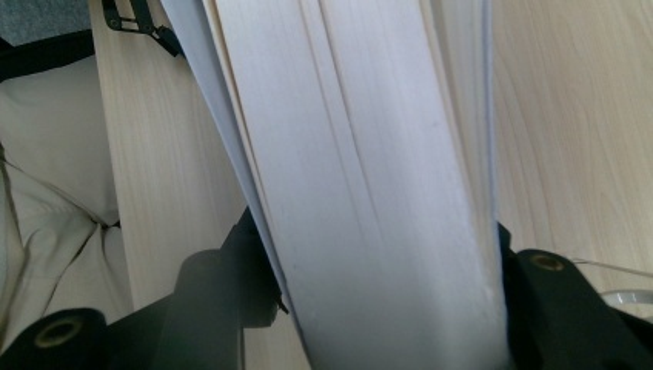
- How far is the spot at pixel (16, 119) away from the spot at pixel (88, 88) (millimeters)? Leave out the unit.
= 76
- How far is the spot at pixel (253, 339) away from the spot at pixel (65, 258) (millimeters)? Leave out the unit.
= 237
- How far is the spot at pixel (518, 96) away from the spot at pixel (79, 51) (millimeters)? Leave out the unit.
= 546
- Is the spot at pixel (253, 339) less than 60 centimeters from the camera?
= Yes.
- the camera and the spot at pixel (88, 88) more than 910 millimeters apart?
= No.
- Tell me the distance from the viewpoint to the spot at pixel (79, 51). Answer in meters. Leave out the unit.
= 0.457
